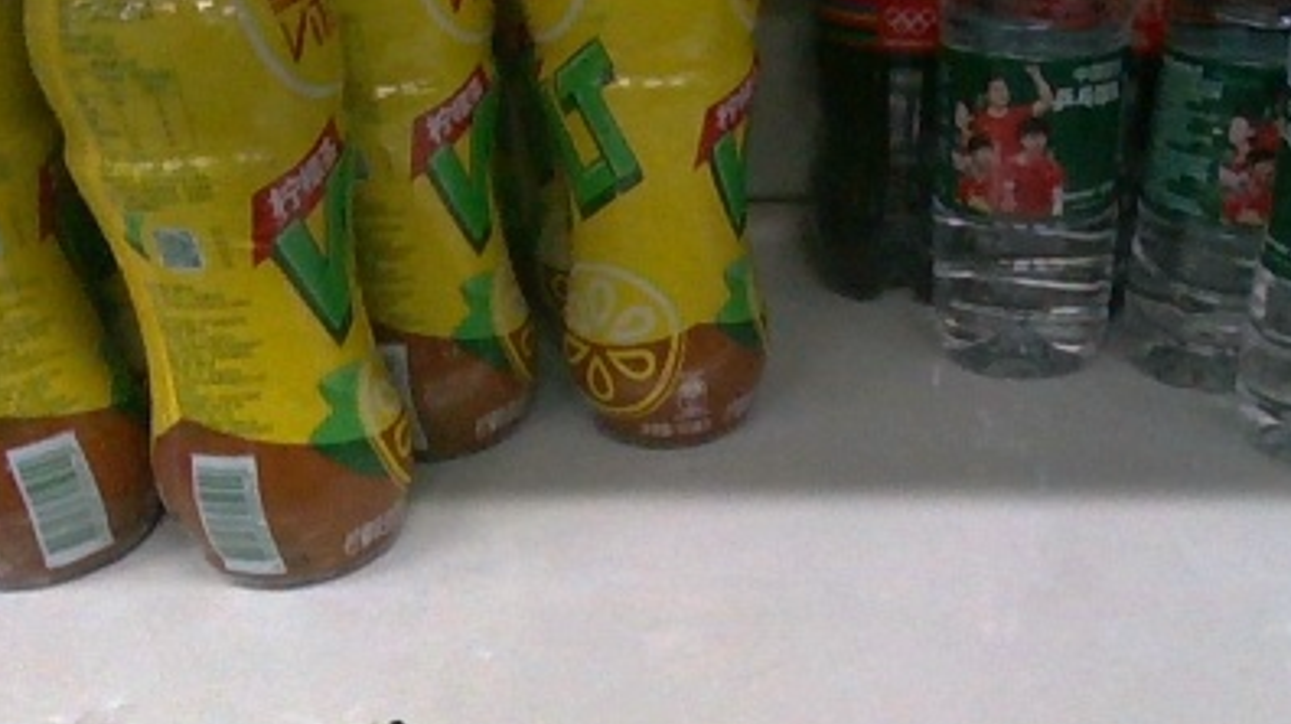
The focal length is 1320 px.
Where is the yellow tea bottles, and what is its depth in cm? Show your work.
Position in the image: (223, 174)
Opposite edges: (87, 192), (343, 116)
Size in the image = sqrt((343 - 87)^2 + (192 - 116)^2) = 267 px
True size: about 5.9 cm
Distance from the camera = focal length * true size / size in the image = 1320 * 5.9 / 267 = 29.2 cm
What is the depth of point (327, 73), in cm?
31.0
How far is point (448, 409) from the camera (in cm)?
40.8
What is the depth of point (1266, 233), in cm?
39.7
